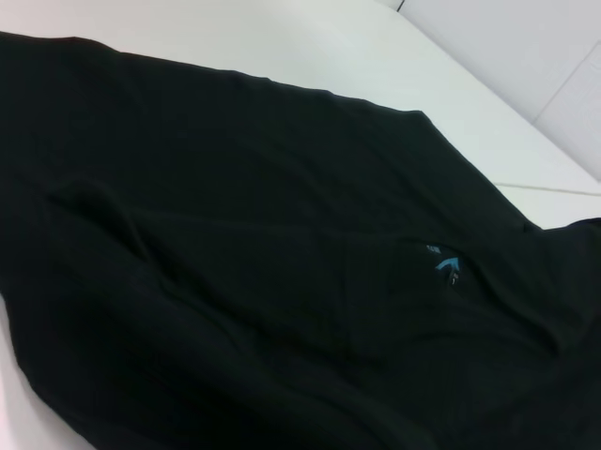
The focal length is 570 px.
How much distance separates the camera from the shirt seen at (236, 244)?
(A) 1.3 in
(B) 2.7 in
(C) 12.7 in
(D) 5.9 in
(C) 12.7 in
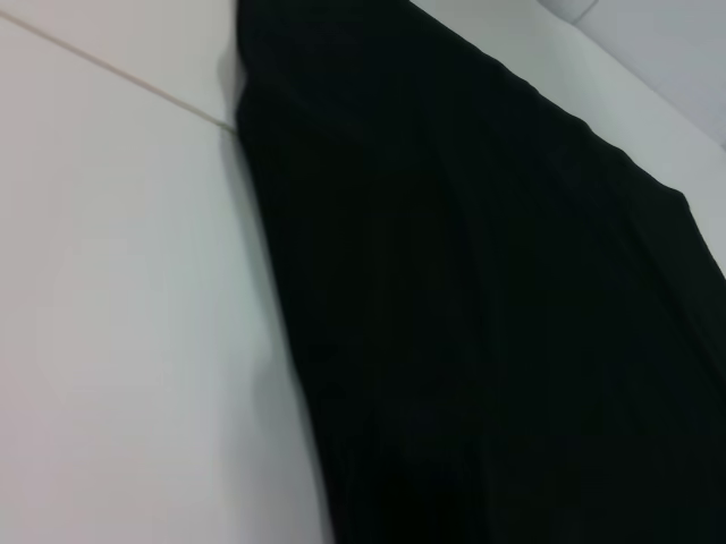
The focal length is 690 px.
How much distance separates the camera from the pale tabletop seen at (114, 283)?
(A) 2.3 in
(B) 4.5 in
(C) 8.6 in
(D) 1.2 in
(C) 8.6 in
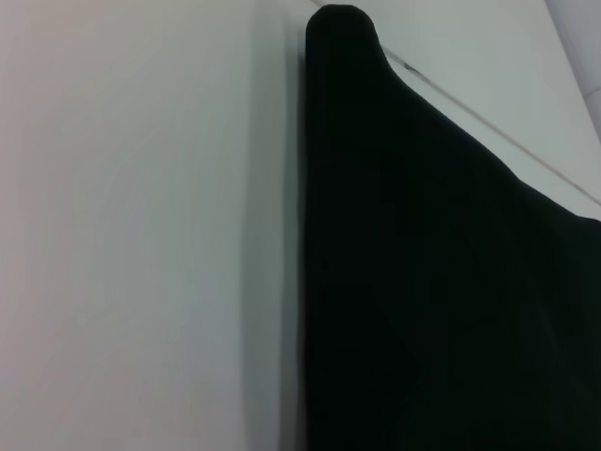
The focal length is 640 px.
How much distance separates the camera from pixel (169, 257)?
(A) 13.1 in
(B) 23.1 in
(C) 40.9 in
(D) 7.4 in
(D) 7.4 in
